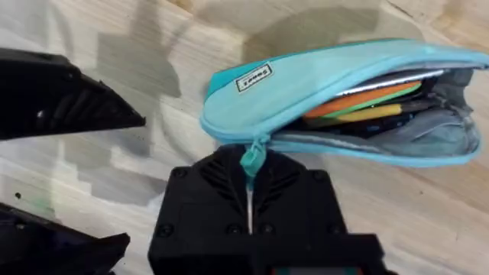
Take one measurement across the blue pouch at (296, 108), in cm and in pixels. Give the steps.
Real size ≈ 22.9 cm
Edges: (203, 113), (464, 100)
Size in pixels = √((464 − 203)² + (113 − 100)²) = 261 px
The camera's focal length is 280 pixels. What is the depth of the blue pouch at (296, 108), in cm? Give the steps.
Depth = focal length × real size ÷ size in pixels = 280 × 22.9 ÷ 261 = 24.6 cm
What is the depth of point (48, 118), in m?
0.14
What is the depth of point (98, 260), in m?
0.20
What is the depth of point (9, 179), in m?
0.32
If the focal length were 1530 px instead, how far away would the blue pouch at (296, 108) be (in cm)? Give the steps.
Depth = focal length × real size ÷ size in pixels = 1530 × 22.9 ÷ 261 = 134.2 cm
